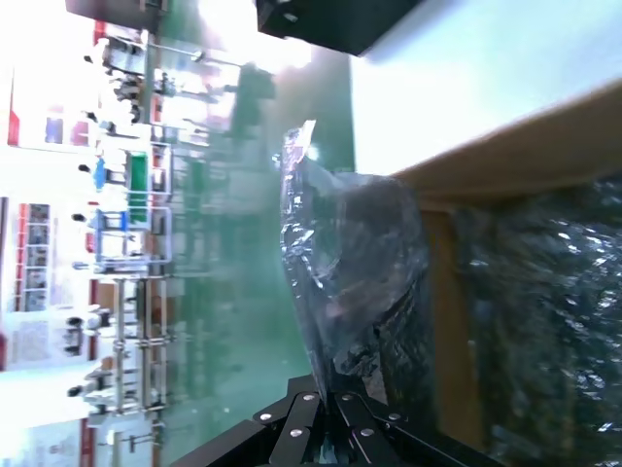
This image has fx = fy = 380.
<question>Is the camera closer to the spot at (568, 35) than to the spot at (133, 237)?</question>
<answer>yes</answer>
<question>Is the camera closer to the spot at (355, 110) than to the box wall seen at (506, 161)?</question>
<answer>no</answer>
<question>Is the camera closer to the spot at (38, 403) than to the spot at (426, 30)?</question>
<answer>no</answer>
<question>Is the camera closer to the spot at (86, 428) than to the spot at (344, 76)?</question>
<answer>no</answer>
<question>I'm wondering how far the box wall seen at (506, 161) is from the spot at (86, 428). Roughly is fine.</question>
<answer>7.42 m</answer>
